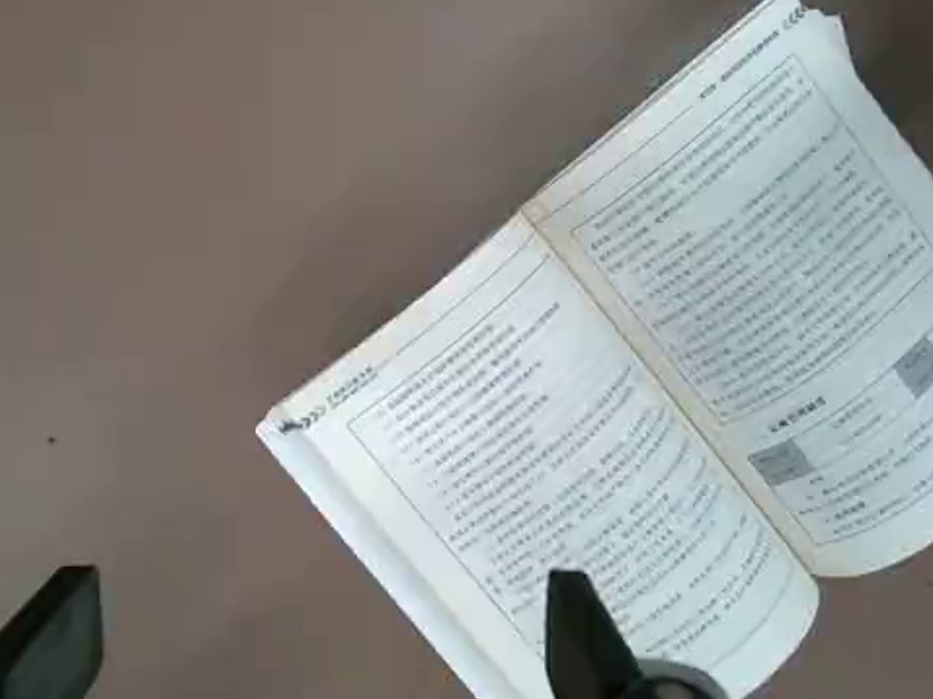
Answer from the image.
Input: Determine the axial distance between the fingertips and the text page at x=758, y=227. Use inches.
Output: 7.7
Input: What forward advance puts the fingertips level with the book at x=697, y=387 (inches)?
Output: 7.9
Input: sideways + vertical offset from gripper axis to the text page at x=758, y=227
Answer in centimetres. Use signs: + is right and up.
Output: 18.0, 7.5
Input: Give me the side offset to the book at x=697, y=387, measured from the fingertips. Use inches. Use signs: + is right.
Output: 6.2
